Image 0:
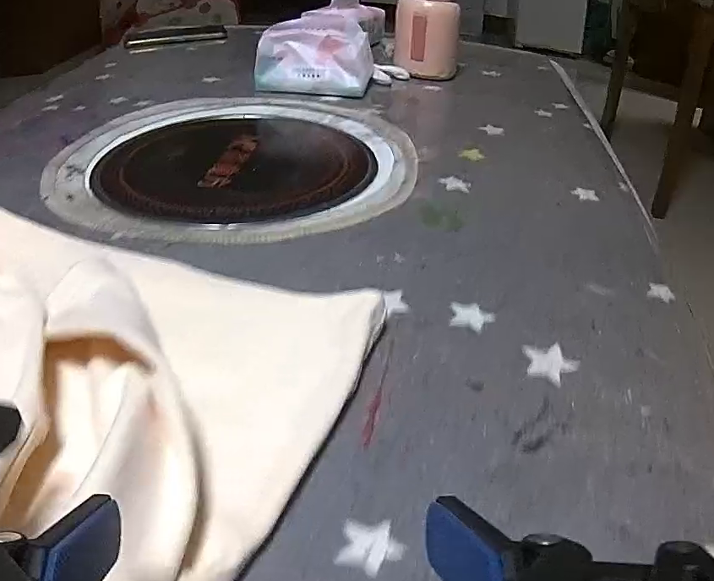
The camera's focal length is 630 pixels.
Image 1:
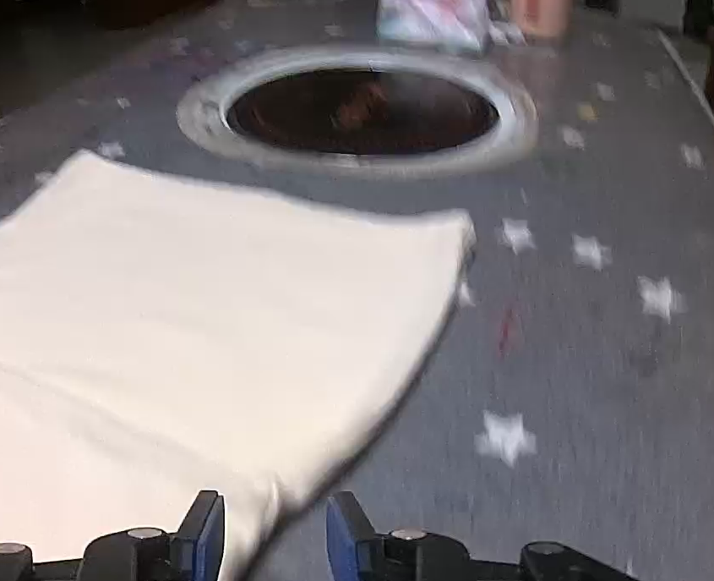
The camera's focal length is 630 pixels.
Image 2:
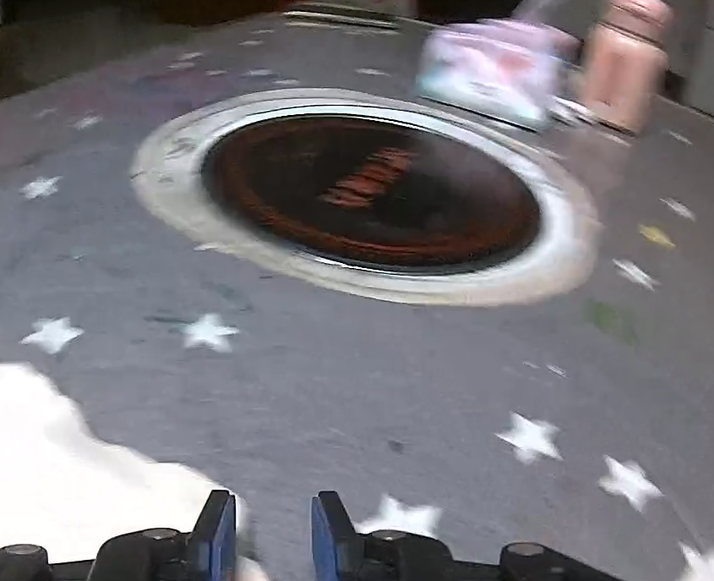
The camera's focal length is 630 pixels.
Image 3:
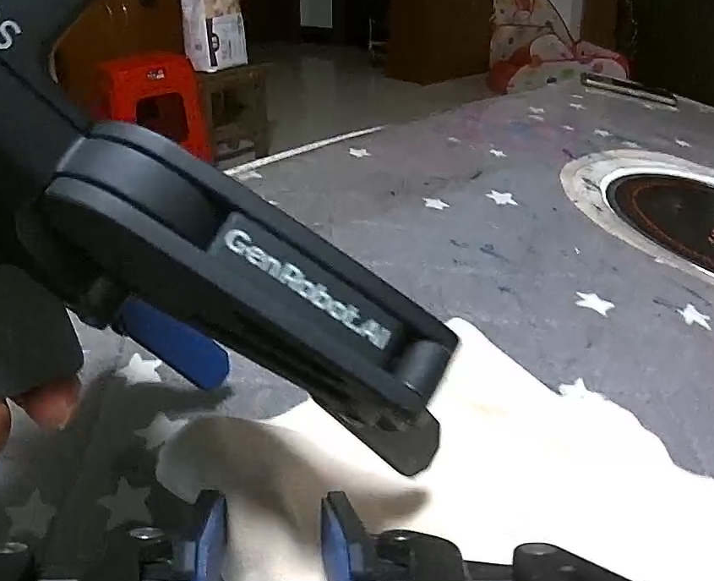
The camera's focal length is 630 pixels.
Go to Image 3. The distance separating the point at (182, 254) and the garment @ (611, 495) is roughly 0.172m.
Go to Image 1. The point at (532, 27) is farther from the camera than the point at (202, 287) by 0.418m.
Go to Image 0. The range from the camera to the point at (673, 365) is 0.322m.
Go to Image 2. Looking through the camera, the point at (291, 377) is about 0.251m away.
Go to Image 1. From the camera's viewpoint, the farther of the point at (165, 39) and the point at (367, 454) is the point at (165, 39).
